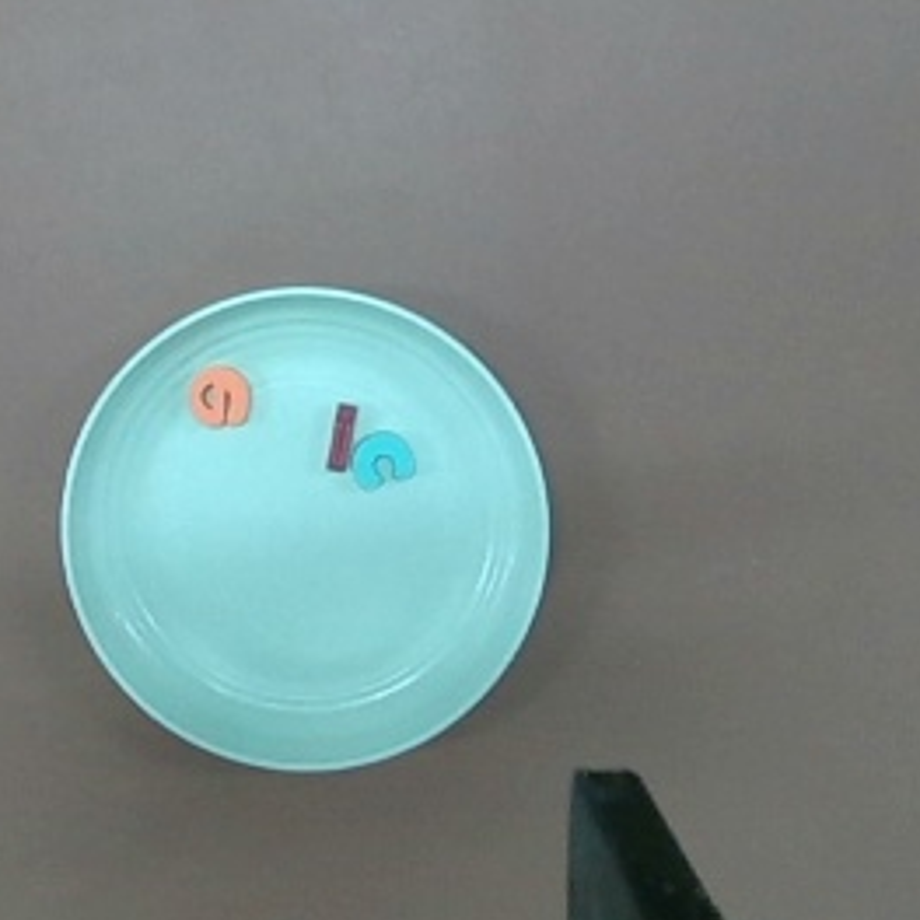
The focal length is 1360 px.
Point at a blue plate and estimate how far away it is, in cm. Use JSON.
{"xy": [306, 620], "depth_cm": 56.6}
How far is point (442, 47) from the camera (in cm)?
56.0
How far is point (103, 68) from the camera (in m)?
0.568
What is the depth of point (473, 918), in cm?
57.5
